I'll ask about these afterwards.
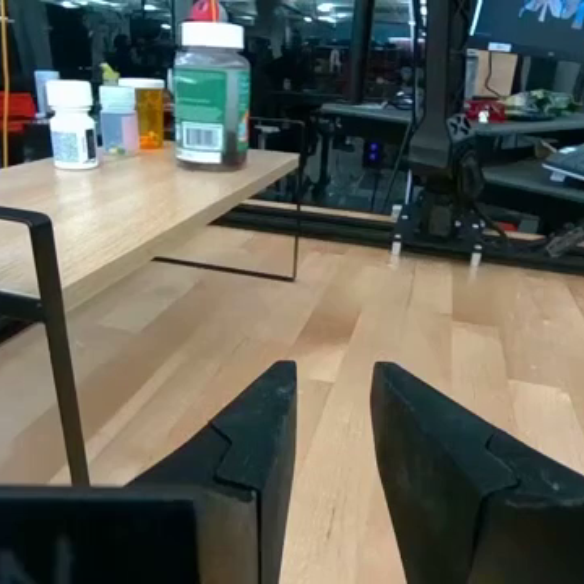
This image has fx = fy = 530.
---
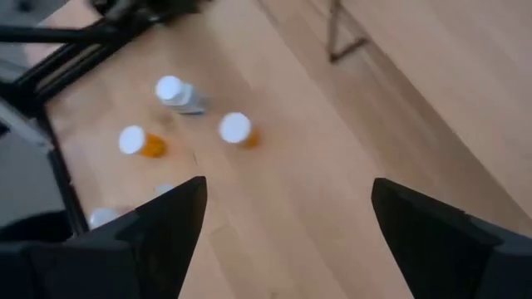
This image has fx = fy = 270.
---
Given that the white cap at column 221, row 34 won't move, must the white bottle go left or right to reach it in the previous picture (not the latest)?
Right

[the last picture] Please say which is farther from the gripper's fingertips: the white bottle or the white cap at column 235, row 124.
The white bottle

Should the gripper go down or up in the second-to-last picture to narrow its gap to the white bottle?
Up

